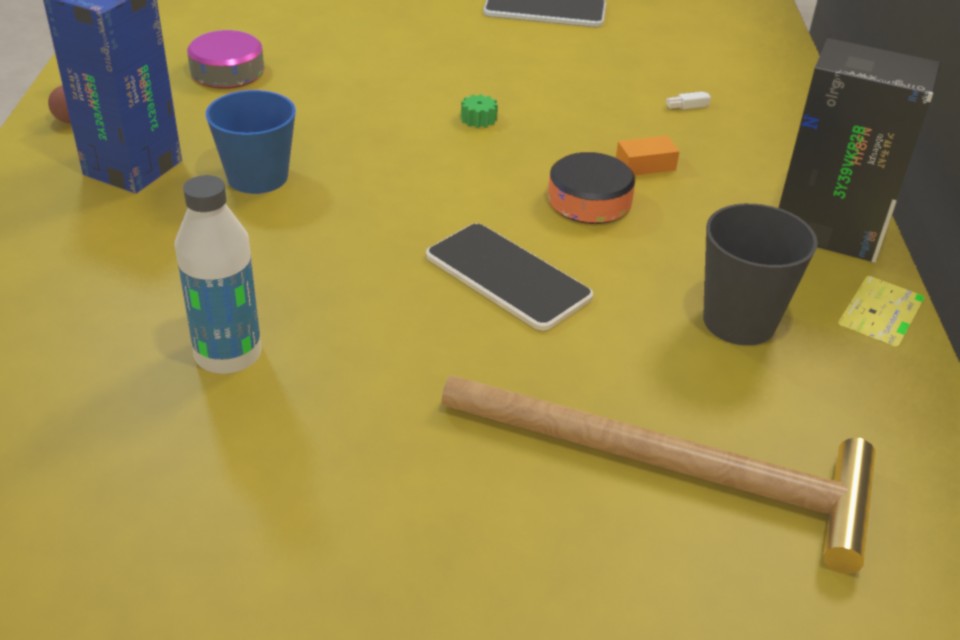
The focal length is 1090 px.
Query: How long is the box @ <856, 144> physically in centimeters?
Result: 19.1 cm
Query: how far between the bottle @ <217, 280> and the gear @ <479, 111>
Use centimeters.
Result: 45.7 cm
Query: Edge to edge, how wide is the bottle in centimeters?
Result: 5.4 cm
